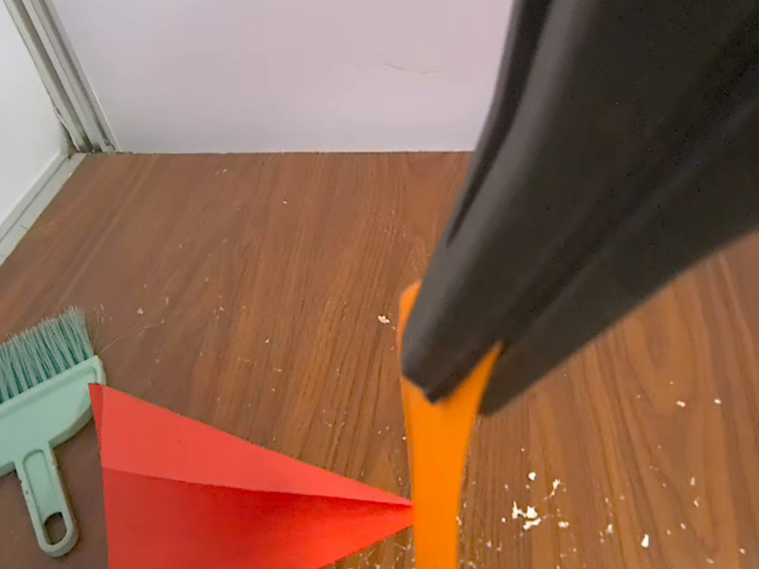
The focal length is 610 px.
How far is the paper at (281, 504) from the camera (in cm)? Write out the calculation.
True span: about 17.9 cm
Endpoints: (106, 521), (392, 494)
Apparent span = sqrt((392 - 106)^2 + (521 - 494)^2) = 287 px
Distance = focal length * true span / apparent span = 610 * 17.9 / 287 = 38.0 cm
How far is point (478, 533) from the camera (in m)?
0.36
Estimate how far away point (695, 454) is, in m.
0.38
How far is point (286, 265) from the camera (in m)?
0.52
